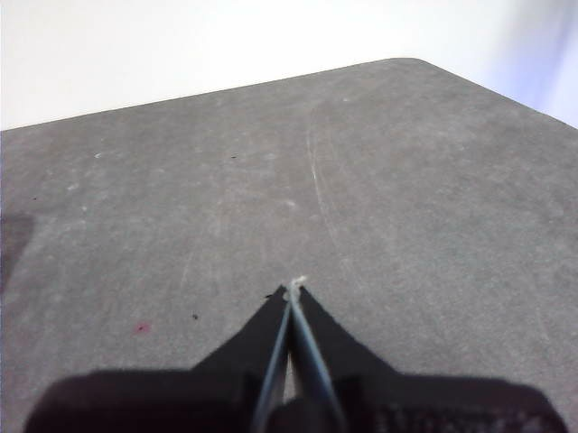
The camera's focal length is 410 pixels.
### How far do you reckon pixel (188, 225) is from pixel (255, 99), in inches? Answer in a sentence.
I get 13.4 inches.

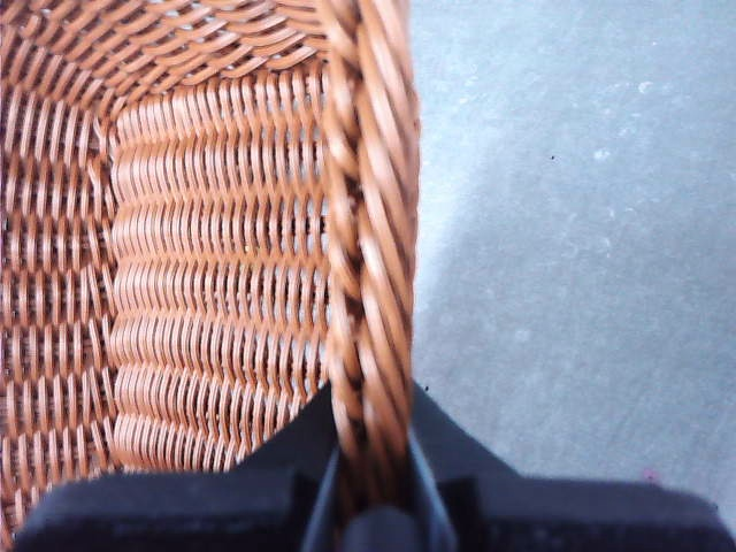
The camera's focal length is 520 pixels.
### How far do you reckon pixel (352, 468) is from pixel (78, 416), in inches? Answer in a sentence.
I get 7.2 inches.

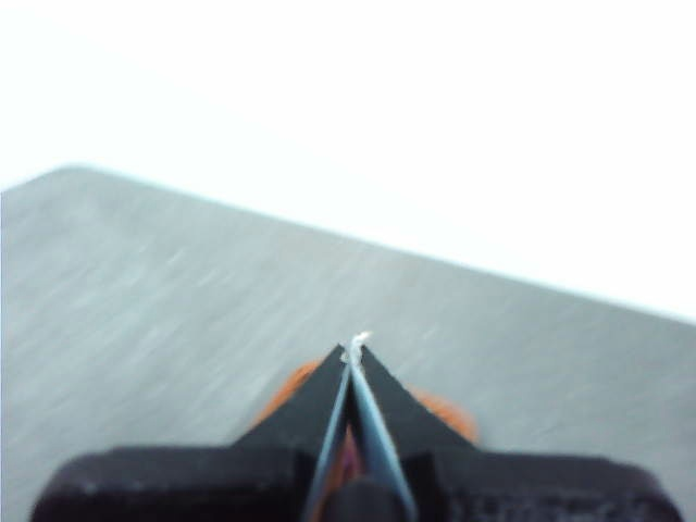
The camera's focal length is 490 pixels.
### How far do you reckon pixel (642, 430) is from pixel (69, 202), in inches? Answer in a sentence.
I get 36.4 inches.

